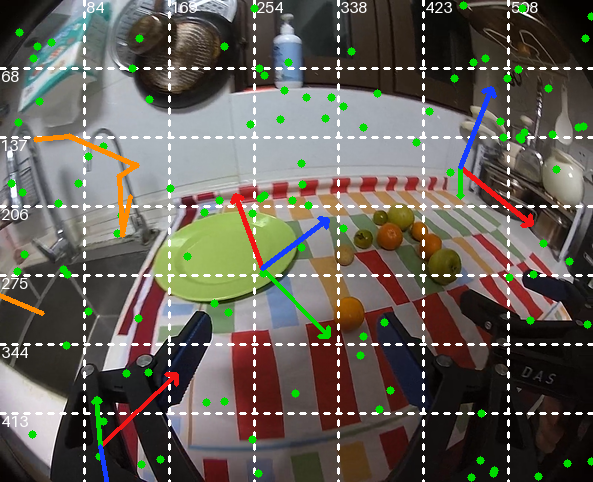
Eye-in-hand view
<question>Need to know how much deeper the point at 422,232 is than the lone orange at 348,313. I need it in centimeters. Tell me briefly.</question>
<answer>My estimate is 12.2 cm.</answer>
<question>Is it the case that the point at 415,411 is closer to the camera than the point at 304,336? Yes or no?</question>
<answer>Yes</answer>
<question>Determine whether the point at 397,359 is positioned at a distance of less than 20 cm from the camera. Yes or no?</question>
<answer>Yes</answer>
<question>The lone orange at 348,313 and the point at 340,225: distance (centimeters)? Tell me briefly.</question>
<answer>Roughly 21.3 cm.</answer>
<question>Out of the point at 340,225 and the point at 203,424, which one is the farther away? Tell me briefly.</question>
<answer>The point at 340,225 is the more distant one.</answer>
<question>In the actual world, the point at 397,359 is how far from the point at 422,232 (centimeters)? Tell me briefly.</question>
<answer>About 32.1 cm.</answer>
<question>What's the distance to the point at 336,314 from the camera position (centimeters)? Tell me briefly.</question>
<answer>I'd estimate 22.4 cm.</answer>
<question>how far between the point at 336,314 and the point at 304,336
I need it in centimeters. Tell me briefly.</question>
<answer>It comes to 4.0 cm.</answer>
